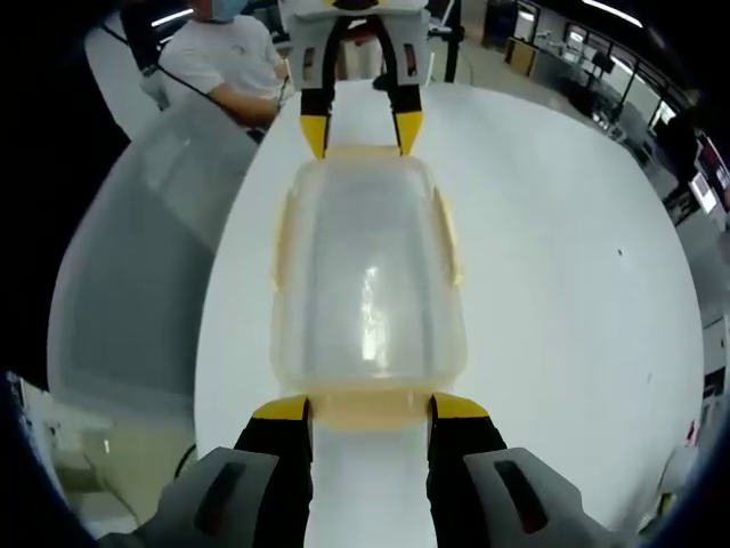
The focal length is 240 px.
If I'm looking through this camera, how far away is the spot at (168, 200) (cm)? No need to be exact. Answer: That's 21cm.
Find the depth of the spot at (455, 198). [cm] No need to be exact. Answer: I'd say 26cm.
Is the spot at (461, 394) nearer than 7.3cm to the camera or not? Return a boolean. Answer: False
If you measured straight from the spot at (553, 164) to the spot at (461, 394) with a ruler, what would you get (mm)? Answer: It comes to 410mm.
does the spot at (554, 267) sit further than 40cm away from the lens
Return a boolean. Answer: False
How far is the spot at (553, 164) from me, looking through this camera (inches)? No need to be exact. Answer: I'd say 12in.
